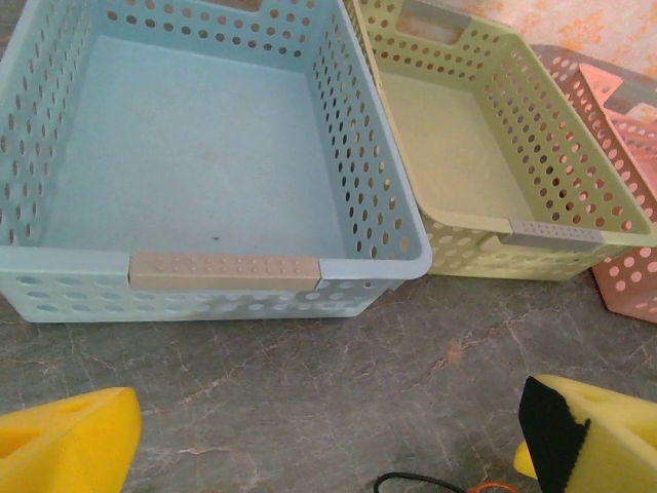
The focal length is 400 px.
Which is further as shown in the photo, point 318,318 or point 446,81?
point 446,81

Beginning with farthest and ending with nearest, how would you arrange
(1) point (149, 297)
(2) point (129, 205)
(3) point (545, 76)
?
1. (3) point (545, 76)
2. (2) point (129, 205)
3. (1) point (149, 297)

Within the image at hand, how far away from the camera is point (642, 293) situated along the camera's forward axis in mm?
330

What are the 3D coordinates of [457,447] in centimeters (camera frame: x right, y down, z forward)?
(8.2, 12.3, 24.6)

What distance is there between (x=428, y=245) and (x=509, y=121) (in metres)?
0.294

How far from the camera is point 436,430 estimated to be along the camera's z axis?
24.8cm

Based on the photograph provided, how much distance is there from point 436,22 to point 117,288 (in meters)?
0.413

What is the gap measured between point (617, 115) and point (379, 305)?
1.487 ft

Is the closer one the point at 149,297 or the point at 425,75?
the point at 149,297

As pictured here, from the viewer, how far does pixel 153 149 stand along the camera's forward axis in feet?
0.966

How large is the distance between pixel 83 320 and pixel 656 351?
44.4cm

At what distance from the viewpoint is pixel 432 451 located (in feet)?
0.788

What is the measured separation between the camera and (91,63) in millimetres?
322

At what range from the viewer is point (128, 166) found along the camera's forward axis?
0.918 ft

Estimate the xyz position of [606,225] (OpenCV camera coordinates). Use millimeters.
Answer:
(232, -18, 329)

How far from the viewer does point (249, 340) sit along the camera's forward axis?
0.243 metres

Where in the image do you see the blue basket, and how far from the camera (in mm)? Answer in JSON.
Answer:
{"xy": [206, 154], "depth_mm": 308}

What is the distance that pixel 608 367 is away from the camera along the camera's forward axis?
0.323m
